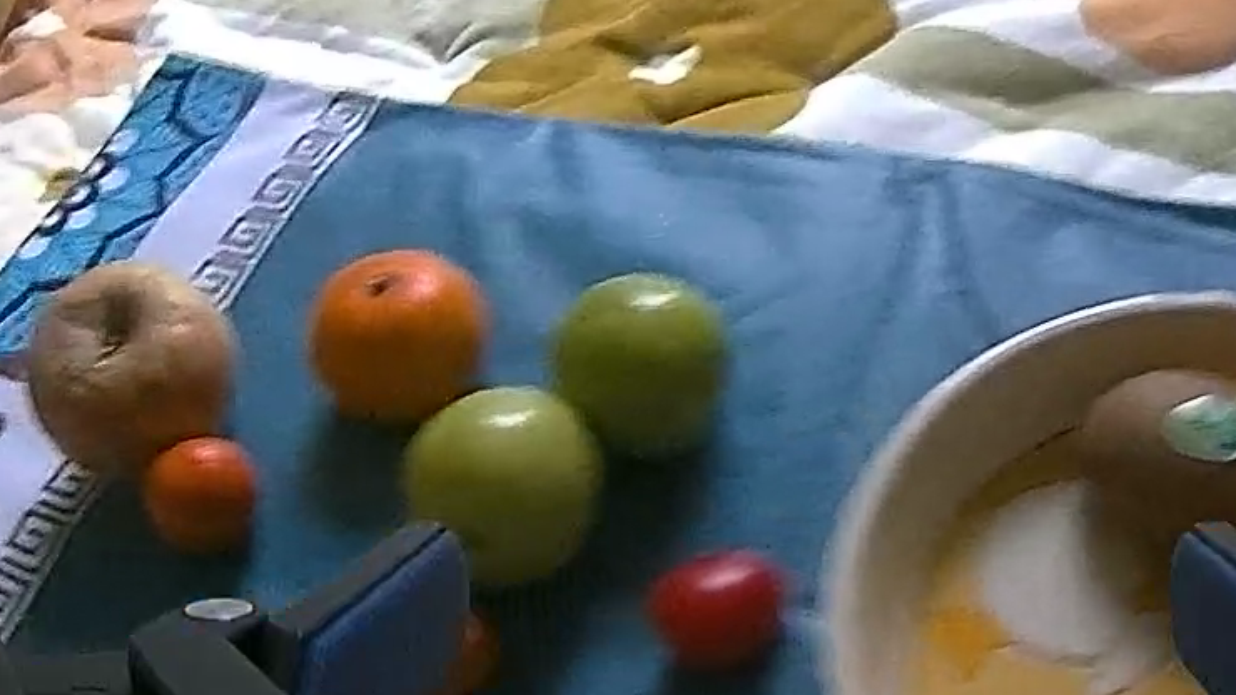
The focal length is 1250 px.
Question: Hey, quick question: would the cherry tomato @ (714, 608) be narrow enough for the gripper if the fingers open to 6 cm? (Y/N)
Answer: Y

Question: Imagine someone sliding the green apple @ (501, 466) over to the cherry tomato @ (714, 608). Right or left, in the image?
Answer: Right

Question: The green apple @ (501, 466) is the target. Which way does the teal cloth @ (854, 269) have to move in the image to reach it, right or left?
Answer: Left

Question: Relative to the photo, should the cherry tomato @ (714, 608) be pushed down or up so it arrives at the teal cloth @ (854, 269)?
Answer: Up

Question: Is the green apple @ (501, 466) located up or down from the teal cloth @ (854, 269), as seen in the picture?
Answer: Down

